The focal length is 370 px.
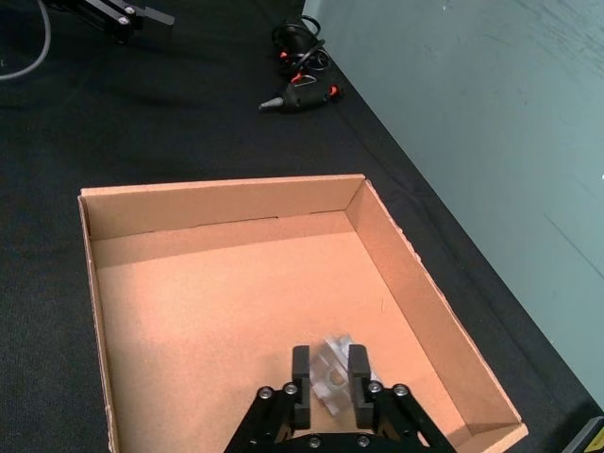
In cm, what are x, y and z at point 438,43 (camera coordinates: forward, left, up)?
(69.0, -25.6, 34.3)

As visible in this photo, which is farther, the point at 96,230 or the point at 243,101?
the point at 243,101

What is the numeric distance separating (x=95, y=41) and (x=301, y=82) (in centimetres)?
20.3

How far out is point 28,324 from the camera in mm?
188

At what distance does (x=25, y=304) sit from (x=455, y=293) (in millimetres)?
300

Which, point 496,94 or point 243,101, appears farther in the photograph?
point 496,94

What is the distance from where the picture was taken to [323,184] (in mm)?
285

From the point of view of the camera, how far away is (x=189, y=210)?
244mm

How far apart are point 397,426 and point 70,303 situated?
0.585ft

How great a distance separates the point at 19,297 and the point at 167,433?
106 mm

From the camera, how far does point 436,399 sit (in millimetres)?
243

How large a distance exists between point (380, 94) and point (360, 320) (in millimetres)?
698

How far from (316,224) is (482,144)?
469mm

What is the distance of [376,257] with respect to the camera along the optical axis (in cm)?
29.7

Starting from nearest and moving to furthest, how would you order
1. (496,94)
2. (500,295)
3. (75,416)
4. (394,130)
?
1. (75,416)
2. (500,295)
3. (496,94)
4. (394,130)

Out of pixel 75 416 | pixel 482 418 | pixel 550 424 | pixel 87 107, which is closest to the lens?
pixel 75 416

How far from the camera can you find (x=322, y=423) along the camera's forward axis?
206 mm

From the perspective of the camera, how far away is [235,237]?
10.48 inches

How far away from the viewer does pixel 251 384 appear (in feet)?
0.679

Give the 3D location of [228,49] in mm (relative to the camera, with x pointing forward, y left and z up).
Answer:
(432, 85, 208)

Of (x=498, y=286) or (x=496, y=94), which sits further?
(x=496, y=94)

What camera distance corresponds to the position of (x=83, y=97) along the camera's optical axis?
30.1 centimetres

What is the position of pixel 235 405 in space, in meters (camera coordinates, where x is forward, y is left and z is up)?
(0.198, 0.035, -0.095)
